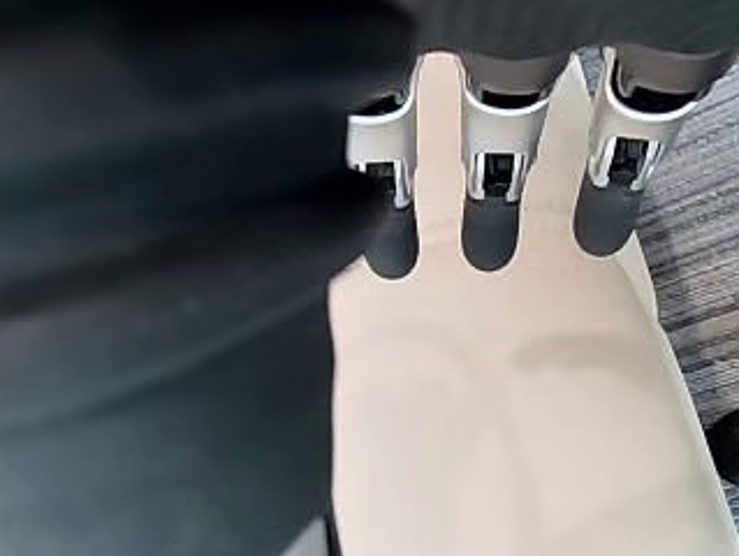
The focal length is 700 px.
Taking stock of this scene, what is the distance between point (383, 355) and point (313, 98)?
0.185 metres

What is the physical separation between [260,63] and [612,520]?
21.4cm

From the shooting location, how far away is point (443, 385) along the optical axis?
233 millimetres

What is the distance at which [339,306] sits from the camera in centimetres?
24.7

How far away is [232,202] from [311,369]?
0.018 metres

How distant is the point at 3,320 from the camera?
5.3cm

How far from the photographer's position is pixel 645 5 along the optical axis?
8.0 centimetres

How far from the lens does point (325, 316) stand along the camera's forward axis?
0.221ft

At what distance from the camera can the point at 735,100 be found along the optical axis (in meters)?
0.579

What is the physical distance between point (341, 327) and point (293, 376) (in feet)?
0.596

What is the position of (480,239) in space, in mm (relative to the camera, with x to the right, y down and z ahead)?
(29, -10, 177)

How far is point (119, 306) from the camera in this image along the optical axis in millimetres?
54

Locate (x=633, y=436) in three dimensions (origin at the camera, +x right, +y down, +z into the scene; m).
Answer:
(0.093, 0.056, 0.236)

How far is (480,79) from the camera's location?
0.127m

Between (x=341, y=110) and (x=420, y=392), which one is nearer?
(x=341, y=110)

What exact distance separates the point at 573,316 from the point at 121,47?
21.8 cm

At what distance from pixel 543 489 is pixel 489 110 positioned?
14.0 centimetres

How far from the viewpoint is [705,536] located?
0.768 ft

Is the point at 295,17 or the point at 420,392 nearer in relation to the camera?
the point at 295,17

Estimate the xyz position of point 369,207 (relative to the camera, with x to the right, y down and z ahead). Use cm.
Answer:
(0.0, -0.7, 6.6)

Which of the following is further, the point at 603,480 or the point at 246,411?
the point at 603,480
